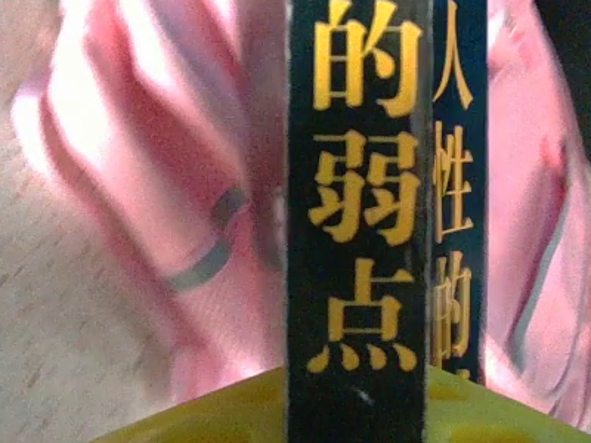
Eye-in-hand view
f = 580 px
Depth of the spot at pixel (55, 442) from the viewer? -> about 9.0 inches
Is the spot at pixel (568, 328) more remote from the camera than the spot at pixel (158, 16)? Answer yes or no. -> yes
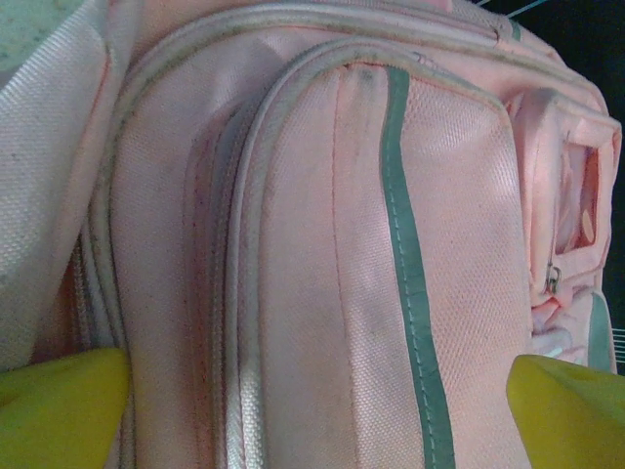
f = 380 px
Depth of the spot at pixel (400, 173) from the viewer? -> about 4.9 inches
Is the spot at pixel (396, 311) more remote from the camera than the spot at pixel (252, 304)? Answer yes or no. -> yes
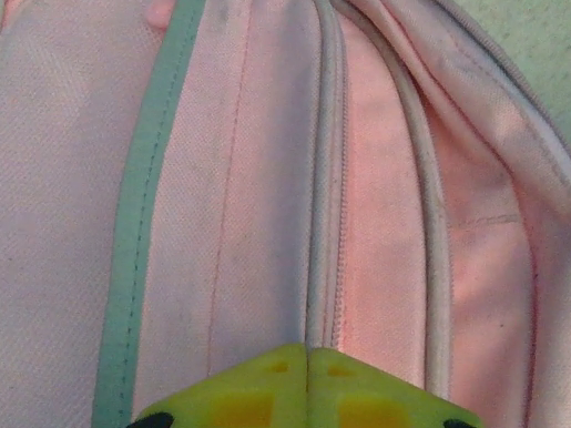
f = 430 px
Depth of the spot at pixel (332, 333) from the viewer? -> about 4.0 inches
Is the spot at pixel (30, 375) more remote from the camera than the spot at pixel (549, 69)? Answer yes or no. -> no
